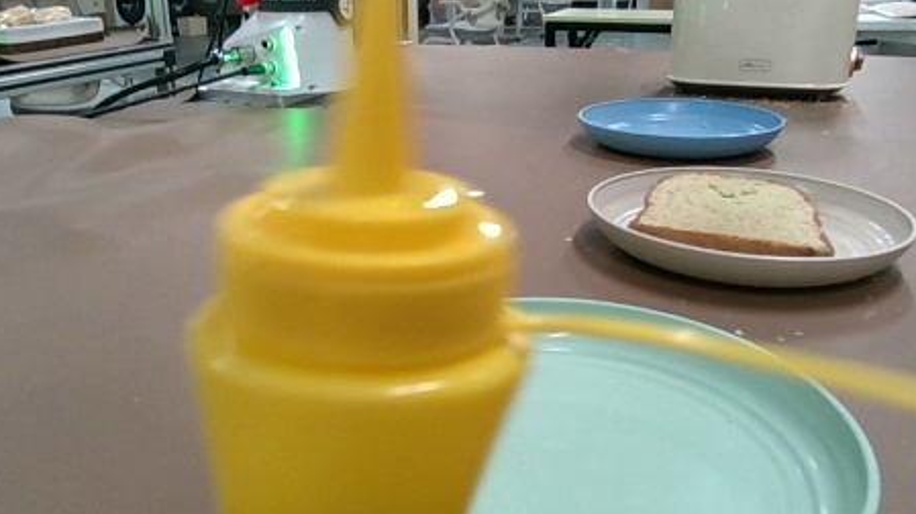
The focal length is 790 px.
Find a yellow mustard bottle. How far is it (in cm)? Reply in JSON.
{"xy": [355, 357], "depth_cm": 9.1}
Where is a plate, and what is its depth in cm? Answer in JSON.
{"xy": [686, 490], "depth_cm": 27.2}
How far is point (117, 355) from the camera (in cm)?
38.2
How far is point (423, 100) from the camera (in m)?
1.041
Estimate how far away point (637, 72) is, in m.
1.269
